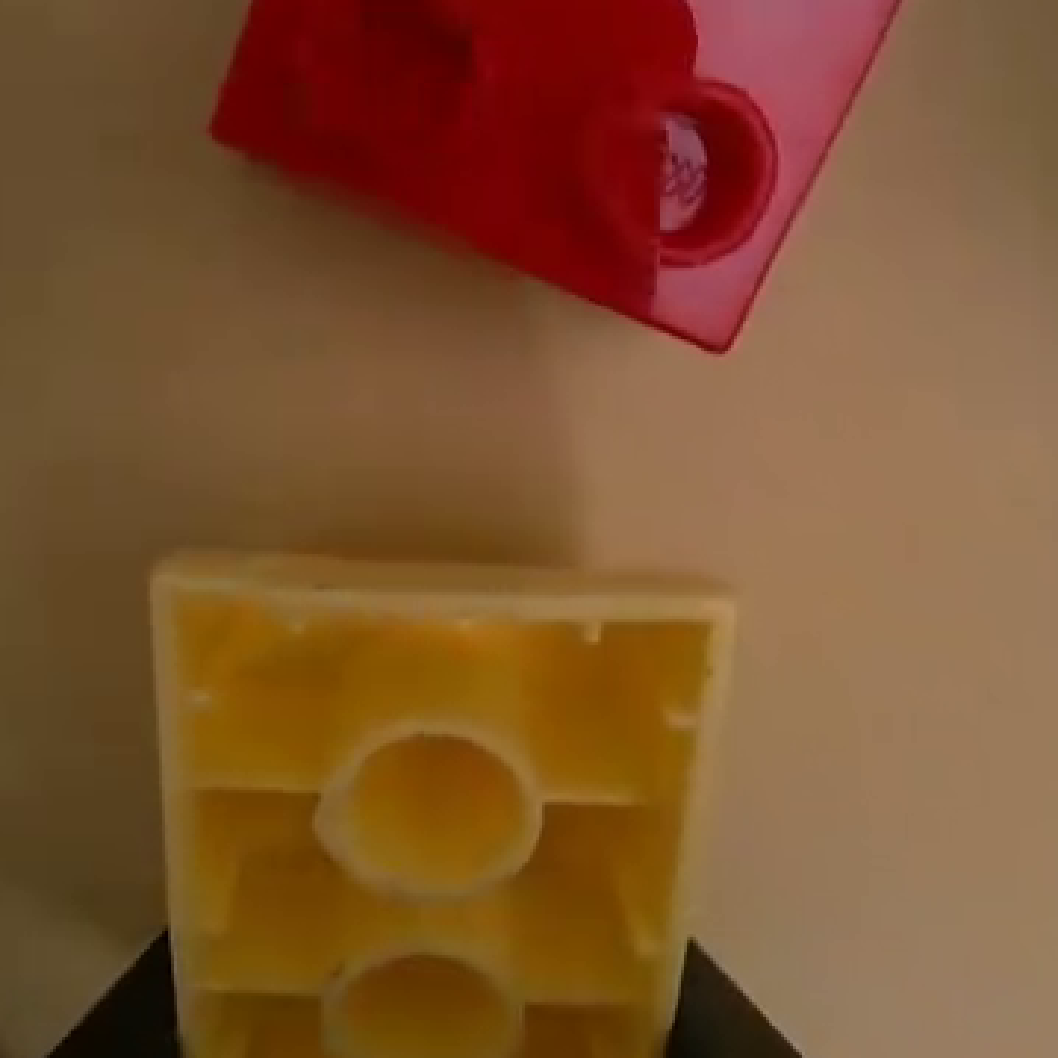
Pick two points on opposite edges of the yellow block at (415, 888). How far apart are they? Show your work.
Physical span ≈ 3.3 cm
Endpoints: (167, 879), (685, 899)
Span in pixels = sqrt((685 - 167)^2 + (899 - 879)^2) = 518 px
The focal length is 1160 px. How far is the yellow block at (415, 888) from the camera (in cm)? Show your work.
Distance from the camera = focal length * physical span / span in pixels = 1160 * 3.3 / 518 = 7.4 cm
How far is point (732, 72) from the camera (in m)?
0.06
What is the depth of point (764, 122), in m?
0.06
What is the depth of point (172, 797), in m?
0.07
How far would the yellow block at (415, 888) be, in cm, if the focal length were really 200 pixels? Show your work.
Distance from the camera = focal length * physical span / span in pixels = 200 * 3.3 / 518 = 1.3 cm
